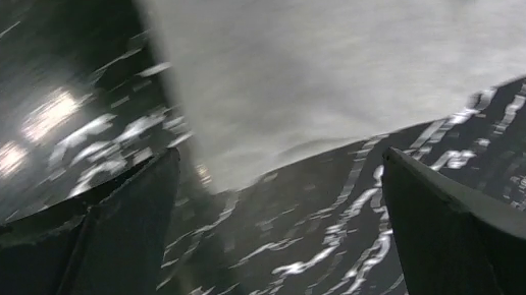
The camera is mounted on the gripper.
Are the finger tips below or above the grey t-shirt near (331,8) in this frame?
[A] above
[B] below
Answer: [B] below
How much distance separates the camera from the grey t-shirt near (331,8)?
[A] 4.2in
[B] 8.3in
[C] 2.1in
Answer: [B] 8.3in
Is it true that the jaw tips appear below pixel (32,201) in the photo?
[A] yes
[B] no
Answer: [B] no
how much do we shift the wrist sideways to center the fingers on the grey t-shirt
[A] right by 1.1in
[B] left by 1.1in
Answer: [A] right by 1.1in
